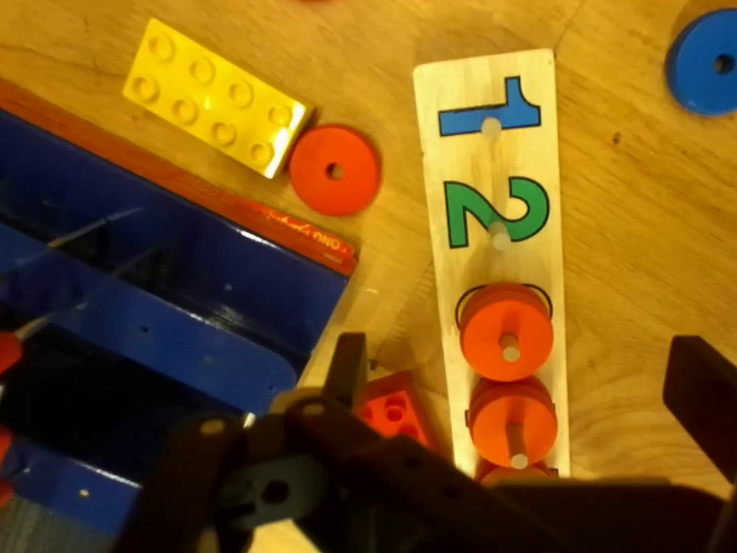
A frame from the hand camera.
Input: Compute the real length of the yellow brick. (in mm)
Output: About 65 millimeters.
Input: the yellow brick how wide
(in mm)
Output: That'd be about 31 millimeters.
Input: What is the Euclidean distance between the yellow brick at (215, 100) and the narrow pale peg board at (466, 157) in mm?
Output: About 98 millimeters, straight-line.
